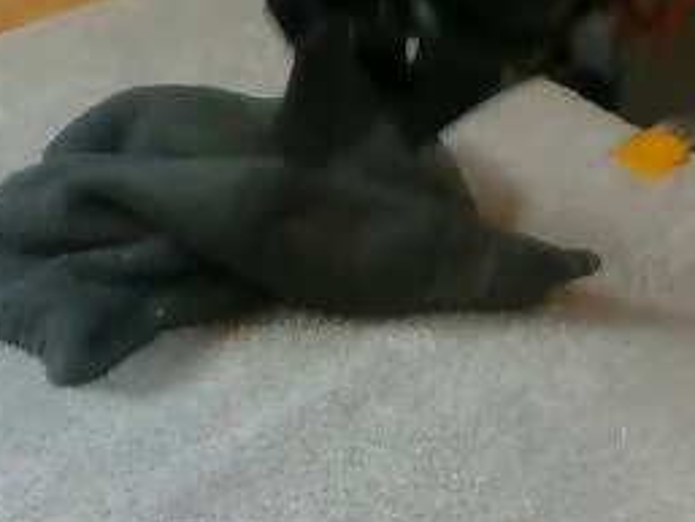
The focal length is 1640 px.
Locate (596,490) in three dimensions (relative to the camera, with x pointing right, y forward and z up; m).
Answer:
(0.084, 0.546, -0.077)

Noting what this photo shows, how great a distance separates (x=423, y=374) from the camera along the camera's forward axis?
59.0 centimetres

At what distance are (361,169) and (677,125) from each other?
0.712ft

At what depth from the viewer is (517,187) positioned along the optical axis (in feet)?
2.31

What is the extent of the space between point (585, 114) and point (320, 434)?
0.27 metres

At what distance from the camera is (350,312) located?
0.61 m

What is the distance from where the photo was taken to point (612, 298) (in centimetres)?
64.3

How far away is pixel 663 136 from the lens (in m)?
0.76

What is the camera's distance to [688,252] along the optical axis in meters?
0.68

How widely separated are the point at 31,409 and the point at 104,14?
0.28 meters

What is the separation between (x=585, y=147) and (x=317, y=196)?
18.1 centimetres

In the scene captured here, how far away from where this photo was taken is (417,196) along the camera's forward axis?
619 millimetres

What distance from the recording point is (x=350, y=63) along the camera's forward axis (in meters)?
0.50

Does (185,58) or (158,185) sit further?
(185,58)

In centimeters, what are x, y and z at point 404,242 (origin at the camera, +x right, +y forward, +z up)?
(2.1, 60.6, 0.7)

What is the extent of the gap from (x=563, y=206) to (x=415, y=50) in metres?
0.22

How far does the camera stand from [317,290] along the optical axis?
0.61 meters

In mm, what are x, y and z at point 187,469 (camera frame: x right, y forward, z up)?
(-52, 534, -68)

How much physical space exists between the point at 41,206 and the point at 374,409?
135 mm

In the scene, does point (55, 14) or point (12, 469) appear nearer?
point (12, 469)
